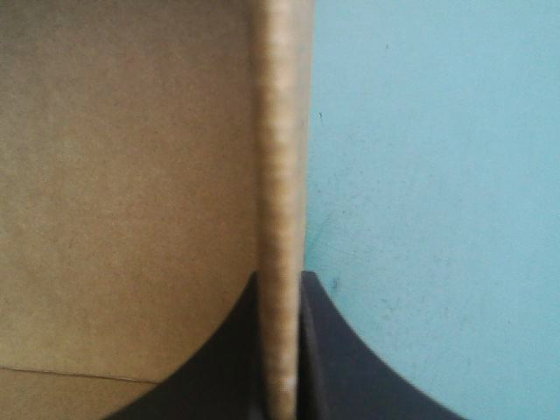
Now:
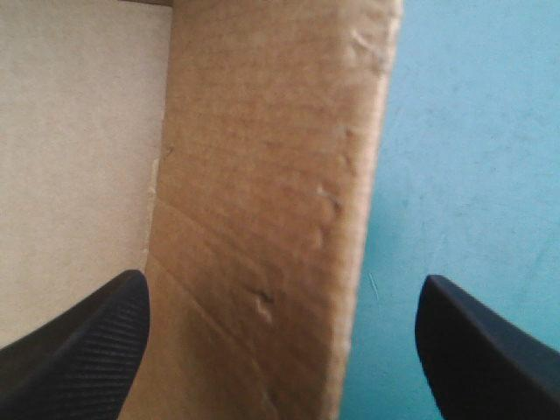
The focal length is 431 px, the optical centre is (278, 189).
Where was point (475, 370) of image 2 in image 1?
on the gripper
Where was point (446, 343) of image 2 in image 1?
on the gripper
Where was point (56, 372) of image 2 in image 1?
on the gripper
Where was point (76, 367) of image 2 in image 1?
on the gripper
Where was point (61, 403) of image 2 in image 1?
on the gripper
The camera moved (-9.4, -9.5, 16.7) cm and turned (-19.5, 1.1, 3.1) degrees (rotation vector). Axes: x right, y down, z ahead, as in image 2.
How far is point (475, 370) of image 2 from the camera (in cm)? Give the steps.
Same point in image 1: it moves with the camera, so can't triangulate
Depth by eye ≈ 9.1 cm
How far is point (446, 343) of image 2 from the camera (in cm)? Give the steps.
Same point in image 1: it moves with the camera, so can't triangulate
Depth by eye ≈ 10.3 cm
